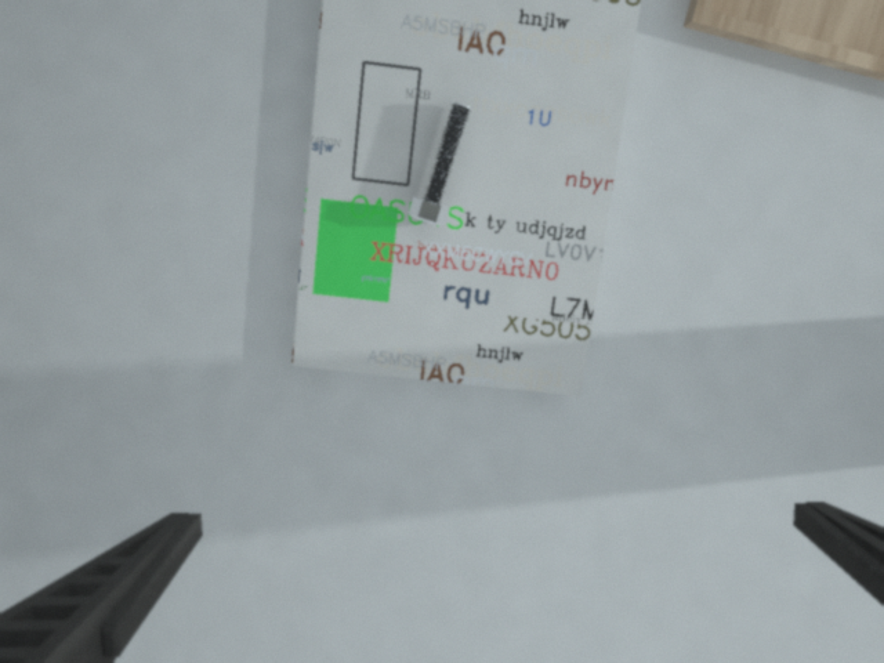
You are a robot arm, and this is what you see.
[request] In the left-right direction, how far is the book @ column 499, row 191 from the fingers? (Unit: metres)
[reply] For the book @ column 499, row 191: 0.021 m to the right.
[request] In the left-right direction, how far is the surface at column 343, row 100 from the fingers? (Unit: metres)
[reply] For the surface at column 343, row 100: 0.052 m to the left.
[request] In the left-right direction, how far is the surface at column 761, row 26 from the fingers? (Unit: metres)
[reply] For the surface at column 761, row 26: 0.142 m to the right.
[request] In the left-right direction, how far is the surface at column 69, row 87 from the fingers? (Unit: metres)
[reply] For the surface at column 69, row 87: 0.182 m to the left.
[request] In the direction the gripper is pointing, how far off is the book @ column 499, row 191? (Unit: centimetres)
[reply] I'd say 26.0 cm.
